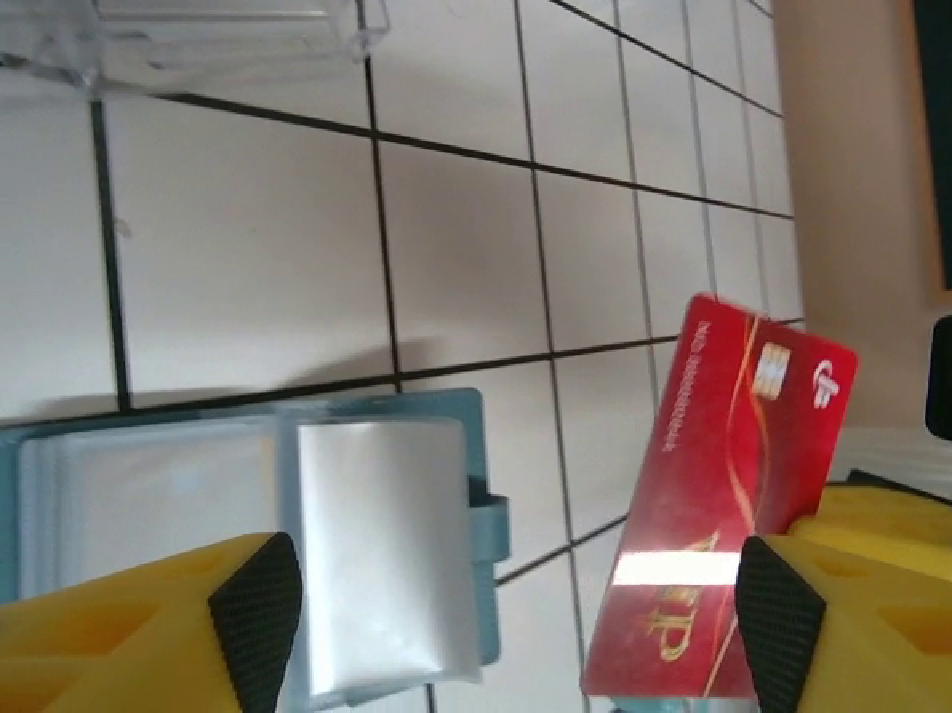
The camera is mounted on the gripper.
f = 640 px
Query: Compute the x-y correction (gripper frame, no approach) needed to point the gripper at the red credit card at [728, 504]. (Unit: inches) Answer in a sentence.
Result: It's 1.8 inches right and 0.9 inches down in the gripper's frame.
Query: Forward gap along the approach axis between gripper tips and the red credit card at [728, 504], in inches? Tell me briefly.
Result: About 1.5 inches.
